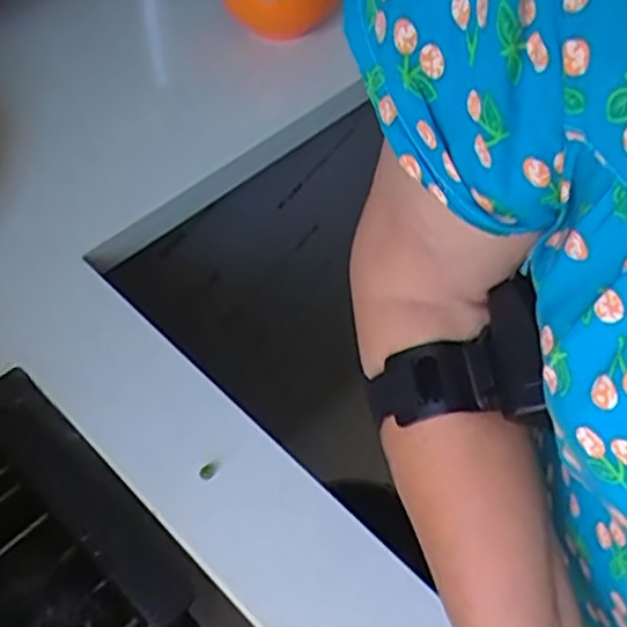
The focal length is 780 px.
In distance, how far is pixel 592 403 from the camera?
264 mm

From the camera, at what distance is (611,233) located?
25.4 centimetres

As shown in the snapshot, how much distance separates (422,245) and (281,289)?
2.039 feet

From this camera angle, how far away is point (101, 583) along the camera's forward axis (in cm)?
55.4

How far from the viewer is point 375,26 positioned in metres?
0.31

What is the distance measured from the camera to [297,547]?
517mm

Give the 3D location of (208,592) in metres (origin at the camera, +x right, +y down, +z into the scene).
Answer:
(-0.065, 0.173, 0.492)

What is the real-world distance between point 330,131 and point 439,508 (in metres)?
0.55

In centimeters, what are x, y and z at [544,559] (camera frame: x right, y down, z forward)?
(10.6, 11.2, 36.0)

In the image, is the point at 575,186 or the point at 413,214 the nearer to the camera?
the point at 575,186

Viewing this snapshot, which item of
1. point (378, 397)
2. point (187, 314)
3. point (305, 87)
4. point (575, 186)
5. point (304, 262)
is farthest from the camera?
point (304, 262)

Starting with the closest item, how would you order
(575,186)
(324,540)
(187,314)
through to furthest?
(575,186)
(324,540)
(187,314)

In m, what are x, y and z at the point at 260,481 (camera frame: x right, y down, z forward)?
(-0.036, 0.114, 0.533)

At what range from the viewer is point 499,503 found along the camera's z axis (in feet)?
1.19

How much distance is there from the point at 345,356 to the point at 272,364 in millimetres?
153

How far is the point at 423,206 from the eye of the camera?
1.150 feet

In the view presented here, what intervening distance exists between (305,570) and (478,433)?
19.7 centimetres

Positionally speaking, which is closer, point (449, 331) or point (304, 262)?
point (449, 331)

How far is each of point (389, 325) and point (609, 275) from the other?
0.14 m

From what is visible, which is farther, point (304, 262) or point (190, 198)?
point (304, 262)

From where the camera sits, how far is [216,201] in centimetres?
74.9

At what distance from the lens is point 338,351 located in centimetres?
118.1

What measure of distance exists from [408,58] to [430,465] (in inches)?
7.34
